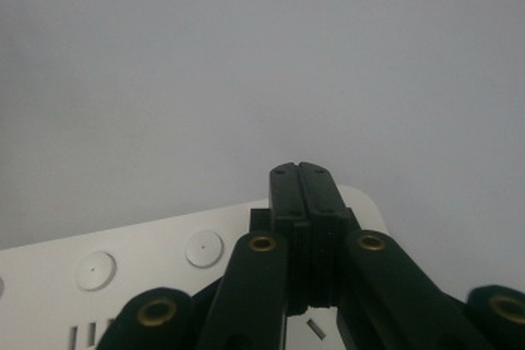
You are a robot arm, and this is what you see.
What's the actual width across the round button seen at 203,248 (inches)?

Roughly 0.6 inches

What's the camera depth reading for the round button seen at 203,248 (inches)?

Roughly 5.0 inches

